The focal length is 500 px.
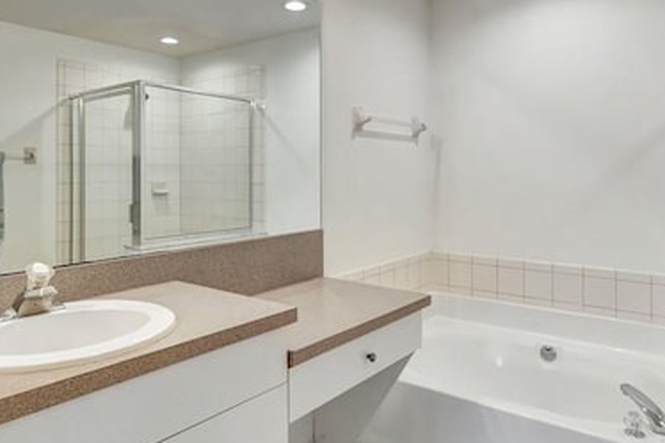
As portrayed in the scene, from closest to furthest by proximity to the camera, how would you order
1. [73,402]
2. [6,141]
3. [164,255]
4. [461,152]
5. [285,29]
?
[73,402] → [6,141] → [164,255] → [285,29] → [461,152]

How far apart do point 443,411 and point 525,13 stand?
207 centimetres

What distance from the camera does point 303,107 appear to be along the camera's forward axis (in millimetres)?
2124

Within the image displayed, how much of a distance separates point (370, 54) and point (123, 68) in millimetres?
1303

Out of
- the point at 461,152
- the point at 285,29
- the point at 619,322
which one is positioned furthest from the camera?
the point at 461,152

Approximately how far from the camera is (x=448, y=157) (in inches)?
117

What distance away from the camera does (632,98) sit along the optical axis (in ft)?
7.86

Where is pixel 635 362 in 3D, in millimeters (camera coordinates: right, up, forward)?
(1399, -635, 2377)

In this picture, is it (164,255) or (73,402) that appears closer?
(73,402)

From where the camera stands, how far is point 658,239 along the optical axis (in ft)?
7.93

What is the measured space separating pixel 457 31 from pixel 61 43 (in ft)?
7.25

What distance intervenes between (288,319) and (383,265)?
1444 mm

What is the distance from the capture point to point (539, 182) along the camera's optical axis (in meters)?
2.70

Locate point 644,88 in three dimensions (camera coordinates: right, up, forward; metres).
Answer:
(1.51, 0.65, 2.36)

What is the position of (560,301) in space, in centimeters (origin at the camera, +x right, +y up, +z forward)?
(121, -41, 269)

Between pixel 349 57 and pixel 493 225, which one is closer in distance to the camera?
pixel 349 57

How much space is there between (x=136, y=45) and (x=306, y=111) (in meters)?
0.77

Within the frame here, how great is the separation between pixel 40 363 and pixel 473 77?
2.58 meters

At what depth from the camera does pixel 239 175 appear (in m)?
1.98

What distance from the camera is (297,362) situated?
1338 millimetres

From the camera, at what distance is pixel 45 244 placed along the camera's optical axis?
55.0 inches

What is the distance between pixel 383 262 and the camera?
2.67 m
